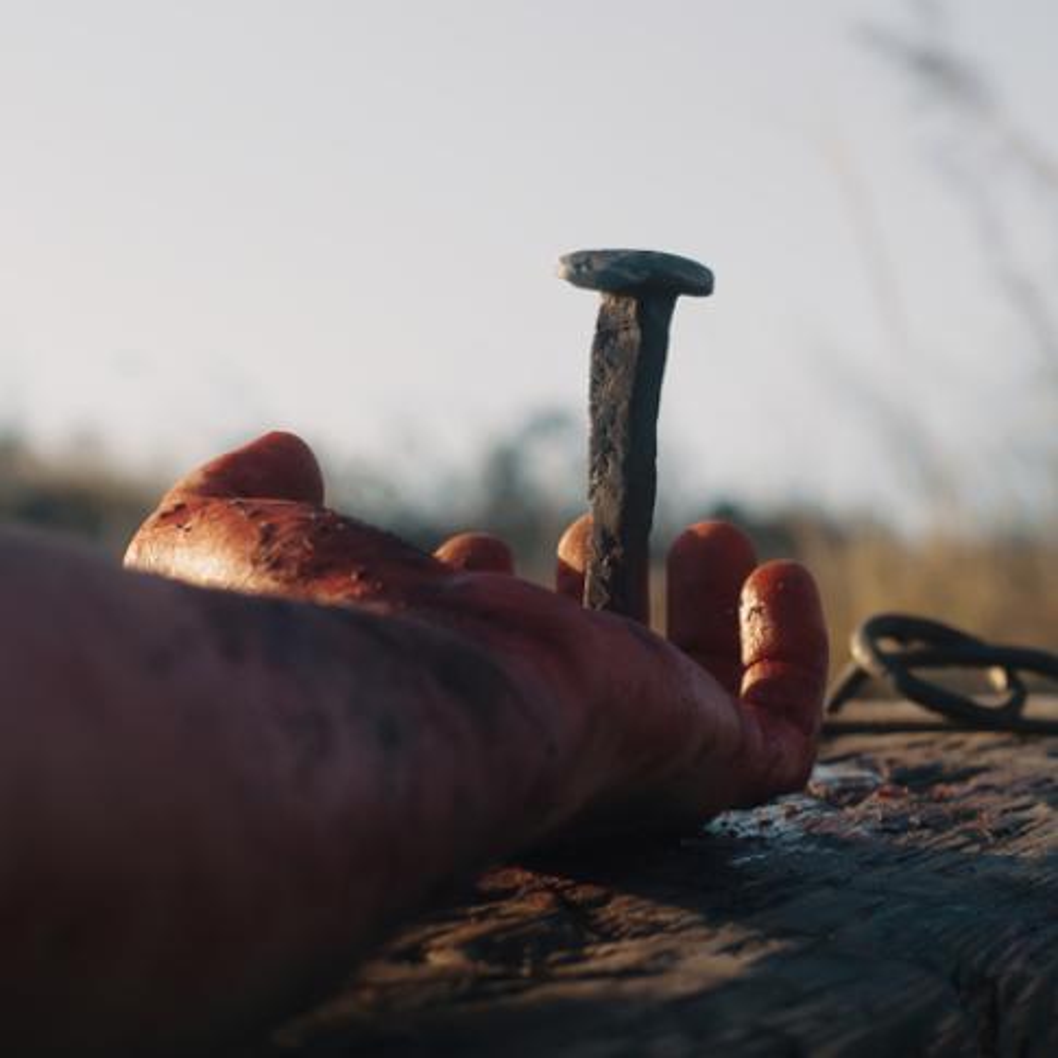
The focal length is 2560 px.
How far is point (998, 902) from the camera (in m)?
0.366
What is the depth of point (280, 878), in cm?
27.8
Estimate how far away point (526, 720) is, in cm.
30.8
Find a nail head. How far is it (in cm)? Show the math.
Pixel: (635, 273)
Edge pixels: (559, 267), (712, 278)
Size in the image = sqrt((712 - 559)^2 + (278 - 267)^2) = 153 px
Real size ≈ 2.4 cm
Depth = focal length * real size / size in the image = 2560 * 2.4 / 153 = 40.2 cm
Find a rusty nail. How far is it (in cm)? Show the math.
Pixel: (629, 411)
Edge pixels: (616, 611), (638, 254)
Size in the image = sqrt((638 - 616)^2 + (611 - 254)^2) = 358 px
Real size ≈ 5.7 cm
Depth = focal length * real size / size in the image = 2560 * 5.7 / 358 = 40.8 cm
